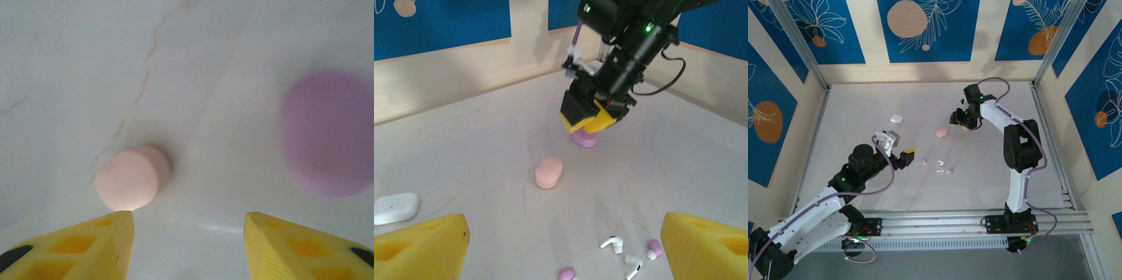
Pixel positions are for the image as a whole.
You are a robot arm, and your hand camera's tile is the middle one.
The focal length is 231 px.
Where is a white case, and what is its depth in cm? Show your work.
Location: (396, 208)
Opposite edges: (393, 194), (398, 221)
Span in the image = sqrt((398 - 393)**2 + (221 - 194)**2) = 27 px
True span ~ 4.1 cm
Depth = focal length * true span / span in the image = 231 * 4.1 / 27 = 35.1 cm
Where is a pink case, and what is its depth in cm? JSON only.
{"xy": [548, 172], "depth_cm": 38.8}
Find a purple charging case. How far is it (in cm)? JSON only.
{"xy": [583, 140], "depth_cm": 46.8}
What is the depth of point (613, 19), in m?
0.30
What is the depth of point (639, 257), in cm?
31.3
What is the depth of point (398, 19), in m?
0.44
